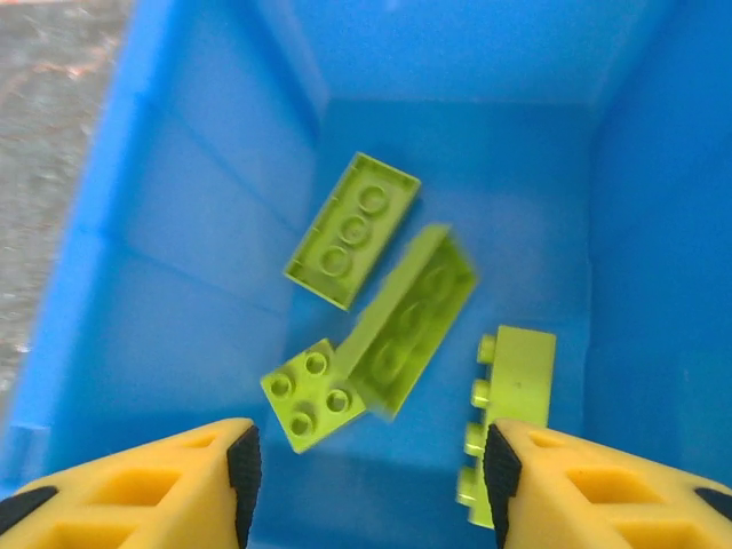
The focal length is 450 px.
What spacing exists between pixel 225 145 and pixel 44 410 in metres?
0.09

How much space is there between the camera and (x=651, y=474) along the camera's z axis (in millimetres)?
67

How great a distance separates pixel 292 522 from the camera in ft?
0.58

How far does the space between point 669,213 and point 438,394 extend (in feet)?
0.34

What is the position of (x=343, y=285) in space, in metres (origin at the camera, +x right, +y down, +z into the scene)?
(-0.011, 0.006, 0.187)

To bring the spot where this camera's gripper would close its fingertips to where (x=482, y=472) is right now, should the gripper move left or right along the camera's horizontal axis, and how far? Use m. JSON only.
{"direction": "right", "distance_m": 0.037}

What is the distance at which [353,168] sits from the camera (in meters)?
0.20

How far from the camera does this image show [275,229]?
18.8 cm

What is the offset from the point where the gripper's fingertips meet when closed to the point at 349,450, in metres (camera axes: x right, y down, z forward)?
(-0.009, 0.037, 0.087)

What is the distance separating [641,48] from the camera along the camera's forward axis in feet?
0.48

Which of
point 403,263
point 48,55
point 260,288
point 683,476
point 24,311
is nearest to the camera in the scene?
point 683,476

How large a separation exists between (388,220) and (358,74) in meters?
0.07

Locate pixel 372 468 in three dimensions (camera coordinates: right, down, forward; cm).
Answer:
(0.1, 7.9, 17.7)

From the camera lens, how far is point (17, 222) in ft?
0.80

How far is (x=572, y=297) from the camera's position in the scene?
18.0 centimetres

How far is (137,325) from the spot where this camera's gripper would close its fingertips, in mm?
69

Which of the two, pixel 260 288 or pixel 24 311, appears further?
pixel 24 311

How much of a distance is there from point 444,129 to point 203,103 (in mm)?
116

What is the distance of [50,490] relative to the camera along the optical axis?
6.3cm

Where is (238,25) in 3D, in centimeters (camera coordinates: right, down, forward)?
(-4.3, -7.9, 14.3)

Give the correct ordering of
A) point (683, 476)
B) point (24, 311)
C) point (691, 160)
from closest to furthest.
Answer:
1. point (683, 476)
2. point (691, 160)
3. point (24, 311)

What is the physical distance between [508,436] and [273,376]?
0.367 feet

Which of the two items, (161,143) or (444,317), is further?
(444,317)

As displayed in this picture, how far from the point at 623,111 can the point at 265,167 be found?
0.13m

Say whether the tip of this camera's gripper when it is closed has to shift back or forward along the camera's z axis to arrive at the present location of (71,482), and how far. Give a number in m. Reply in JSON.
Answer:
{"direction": "back", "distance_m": 0.029}

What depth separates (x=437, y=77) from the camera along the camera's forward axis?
199 mm

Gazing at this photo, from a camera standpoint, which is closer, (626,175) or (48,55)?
(626,175)
